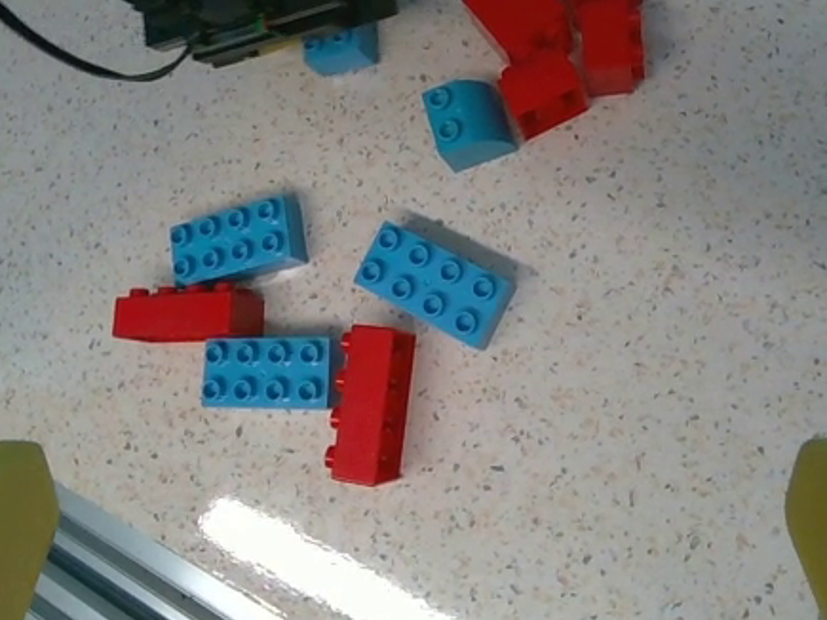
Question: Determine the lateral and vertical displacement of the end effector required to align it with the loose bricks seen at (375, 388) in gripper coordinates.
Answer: Aligning the claw with the loose bricks seen at (375, 388) in the gripper's frame takes 1.5 cm left and 13.2 cm down.

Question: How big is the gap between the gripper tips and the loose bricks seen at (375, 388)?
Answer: From the end effector fingertips to the loose bricks seen at (375, 388) it is 21.7 cm.

